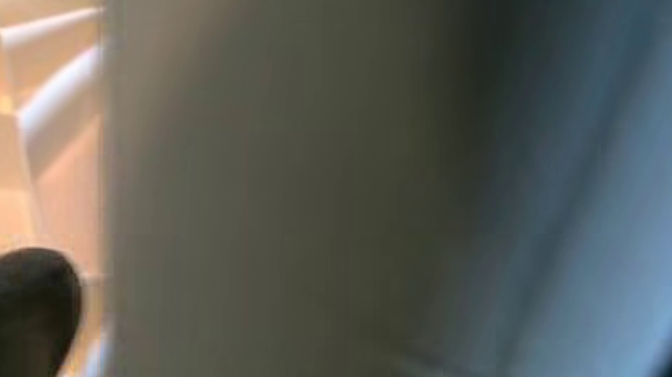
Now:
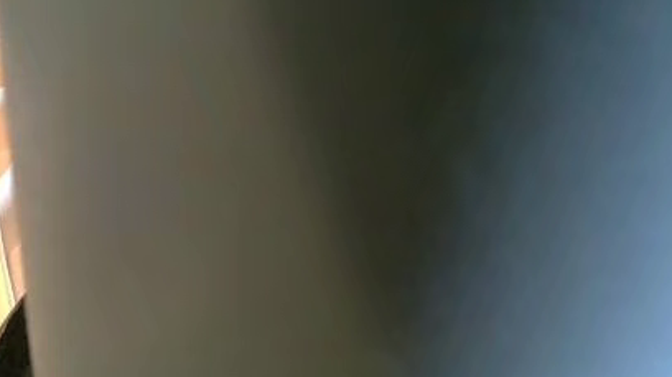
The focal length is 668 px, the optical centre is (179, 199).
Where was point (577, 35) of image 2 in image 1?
out of view
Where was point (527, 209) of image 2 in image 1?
out of view
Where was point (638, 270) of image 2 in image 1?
out of view
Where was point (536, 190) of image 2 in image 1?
out of view
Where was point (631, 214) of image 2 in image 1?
out of view
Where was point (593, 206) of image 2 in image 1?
out of view
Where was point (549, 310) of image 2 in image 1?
out of view
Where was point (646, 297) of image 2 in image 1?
out of view
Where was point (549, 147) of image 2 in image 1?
out of view
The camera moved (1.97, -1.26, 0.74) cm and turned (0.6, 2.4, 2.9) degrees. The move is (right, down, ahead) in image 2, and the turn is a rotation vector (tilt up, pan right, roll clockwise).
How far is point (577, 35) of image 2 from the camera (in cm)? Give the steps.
Match in image 1: out of view, so can't triangulate
Depth by eye ≈ 4.8 cm
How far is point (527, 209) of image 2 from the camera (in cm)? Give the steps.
Match in image 1: out of view, so can't triangulate
Depth by eye ≈ 5.2 cm
